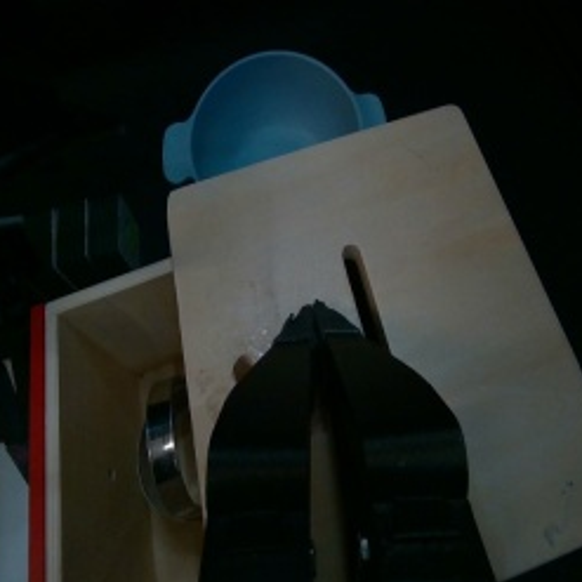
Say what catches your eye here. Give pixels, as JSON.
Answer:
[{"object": "pale wooden box", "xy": [392, 253]}, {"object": "blue-grey bowl", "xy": [274, 121]}, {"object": "round metal cutter", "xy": [168, 441]}]

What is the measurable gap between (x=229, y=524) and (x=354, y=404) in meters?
0.032

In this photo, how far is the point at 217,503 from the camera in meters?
0.071

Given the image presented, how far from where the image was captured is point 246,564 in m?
0.065

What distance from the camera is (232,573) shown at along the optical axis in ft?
0.210

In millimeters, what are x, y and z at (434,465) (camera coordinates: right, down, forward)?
(28, 25, 71)

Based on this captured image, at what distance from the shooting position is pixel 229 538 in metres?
0.068

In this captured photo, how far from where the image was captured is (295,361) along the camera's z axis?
0.102 metres

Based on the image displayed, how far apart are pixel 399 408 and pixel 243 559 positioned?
0.039 m

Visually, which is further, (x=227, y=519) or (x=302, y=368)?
(x=302, y=368)

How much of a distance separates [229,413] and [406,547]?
0.131 feet

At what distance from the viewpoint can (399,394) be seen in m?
0.084

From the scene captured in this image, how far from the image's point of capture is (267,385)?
0.091 m

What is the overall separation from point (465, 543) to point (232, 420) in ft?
0.157

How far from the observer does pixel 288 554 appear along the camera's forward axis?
0.216 feet

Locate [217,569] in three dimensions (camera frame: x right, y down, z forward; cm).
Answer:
(-1.3, 3.7, 6.5)

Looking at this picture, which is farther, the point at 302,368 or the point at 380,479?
the point at 302,368
